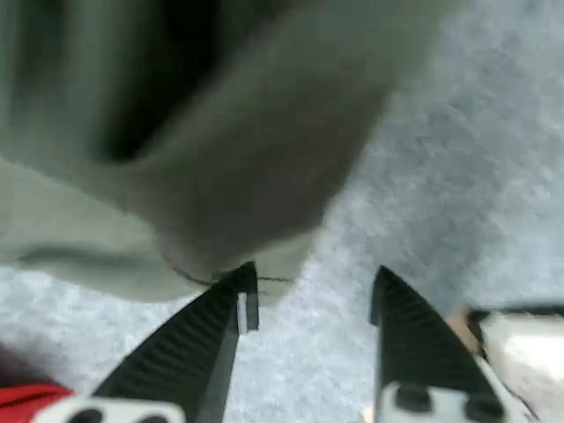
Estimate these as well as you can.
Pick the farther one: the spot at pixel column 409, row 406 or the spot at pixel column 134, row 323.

the spot at pixel column 134, row 323

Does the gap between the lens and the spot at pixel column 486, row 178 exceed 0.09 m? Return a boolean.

true

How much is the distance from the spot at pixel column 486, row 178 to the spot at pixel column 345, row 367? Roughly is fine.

0.10 m

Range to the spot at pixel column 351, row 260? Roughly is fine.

0.16 m

